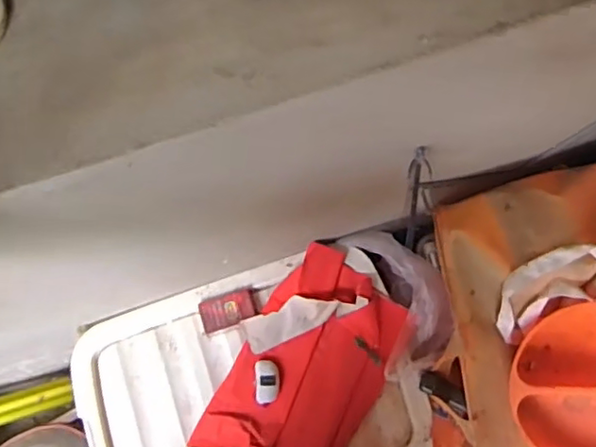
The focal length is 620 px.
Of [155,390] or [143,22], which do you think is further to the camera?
[155,390]

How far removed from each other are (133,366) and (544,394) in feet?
2.158

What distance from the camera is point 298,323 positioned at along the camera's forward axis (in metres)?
1.031

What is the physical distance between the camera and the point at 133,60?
0.521 metres

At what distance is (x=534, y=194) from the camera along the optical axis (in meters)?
0.908

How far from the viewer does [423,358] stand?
3.249 ft

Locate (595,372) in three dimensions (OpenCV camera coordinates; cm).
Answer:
(44.9, 22.5, 90.7)

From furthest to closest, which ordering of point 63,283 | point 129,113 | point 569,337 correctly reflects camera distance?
1. point 569,337
2. point 63,283
3. point 129,113

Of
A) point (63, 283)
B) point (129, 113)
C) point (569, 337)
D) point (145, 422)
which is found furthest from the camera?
point (145, 422)

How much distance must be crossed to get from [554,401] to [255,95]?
68.5 centimetres

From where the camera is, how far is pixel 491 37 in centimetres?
51.2

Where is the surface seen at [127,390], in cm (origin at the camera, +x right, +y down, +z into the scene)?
(-28.1, 27.7, 102.9)

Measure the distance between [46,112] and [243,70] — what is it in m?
0.158

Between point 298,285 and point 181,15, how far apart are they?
0.581m

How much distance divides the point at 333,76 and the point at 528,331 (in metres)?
0.554

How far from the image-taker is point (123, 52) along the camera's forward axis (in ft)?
1.714

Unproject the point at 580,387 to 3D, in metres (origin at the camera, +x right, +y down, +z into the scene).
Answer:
(0.430, 0.250, 0.915)

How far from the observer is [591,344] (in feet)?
2.966

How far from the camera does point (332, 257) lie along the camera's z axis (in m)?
1.040

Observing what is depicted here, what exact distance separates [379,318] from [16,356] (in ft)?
2.268

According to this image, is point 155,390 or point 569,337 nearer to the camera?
point 569,337

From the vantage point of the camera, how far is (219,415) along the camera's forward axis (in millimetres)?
993

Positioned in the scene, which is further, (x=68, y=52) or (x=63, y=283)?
(x=63, y=283)
